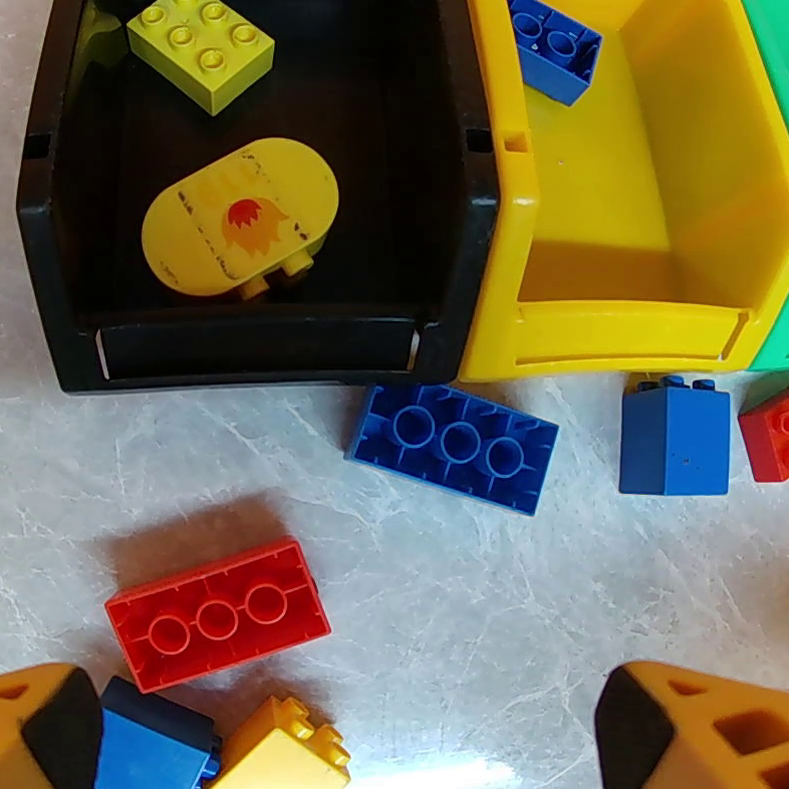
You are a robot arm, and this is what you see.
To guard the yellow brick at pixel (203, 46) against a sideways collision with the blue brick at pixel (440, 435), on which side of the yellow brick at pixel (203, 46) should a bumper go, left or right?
right
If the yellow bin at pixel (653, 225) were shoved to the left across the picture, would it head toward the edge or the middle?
the middle
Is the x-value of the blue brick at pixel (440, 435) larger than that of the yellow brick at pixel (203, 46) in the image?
yes
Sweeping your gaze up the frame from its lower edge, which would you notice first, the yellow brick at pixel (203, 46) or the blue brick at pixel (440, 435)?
the blue brick
